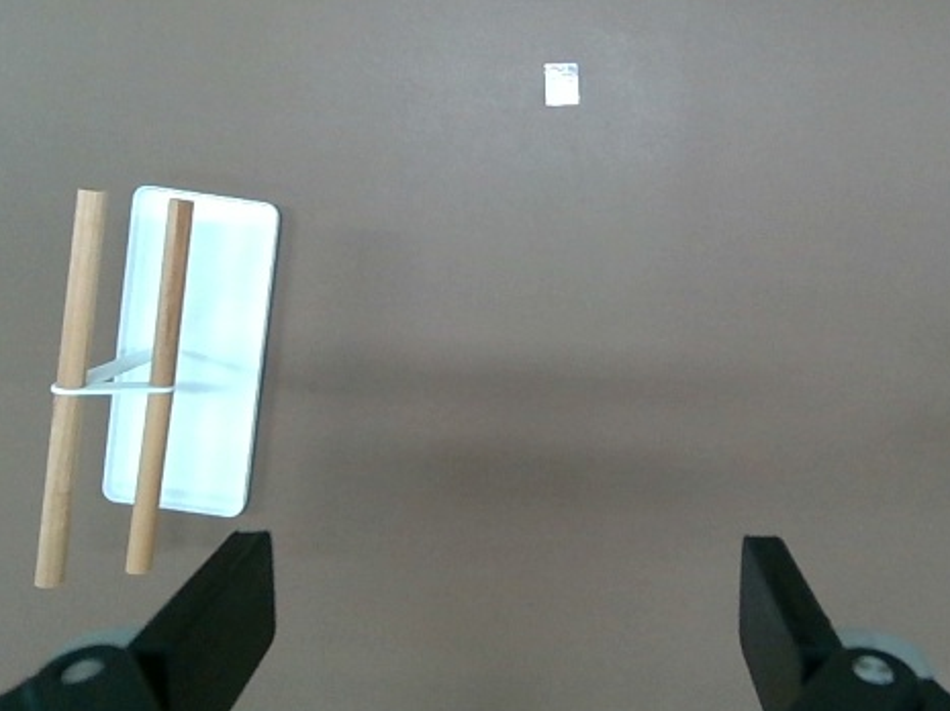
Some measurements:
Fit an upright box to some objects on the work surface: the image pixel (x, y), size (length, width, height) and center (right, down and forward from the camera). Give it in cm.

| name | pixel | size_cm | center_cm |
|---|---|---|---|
| white wooden paper towel holder | [184, 376] | [23.9, 11.1, 13.2] | [-21.7, 0.9, 55.9] |

